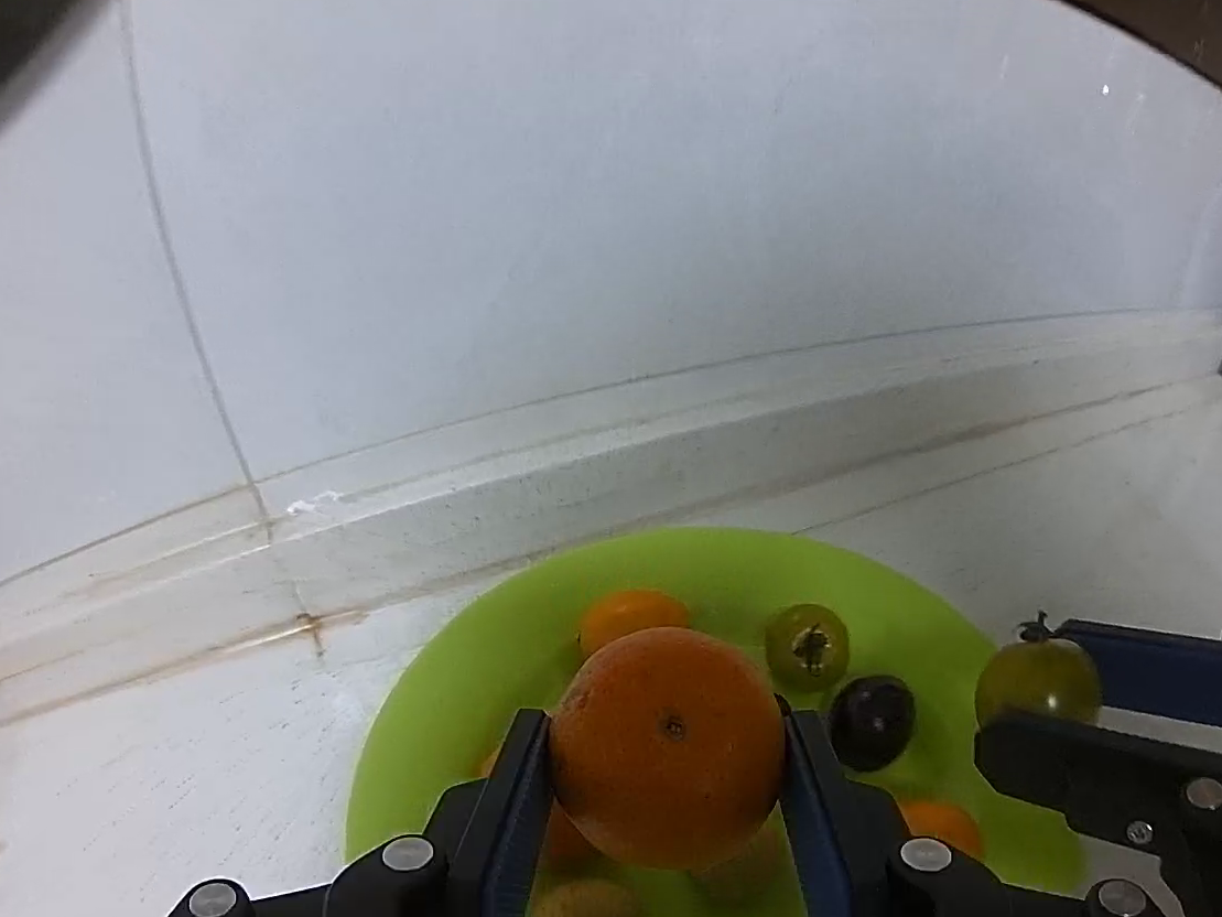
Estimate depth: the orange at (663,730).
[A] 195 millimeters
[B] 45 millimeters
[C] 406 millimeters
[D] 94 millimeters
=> [D] 94 millimeters
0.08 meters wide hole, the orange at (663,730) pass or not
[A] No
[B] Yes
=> [B] Yes
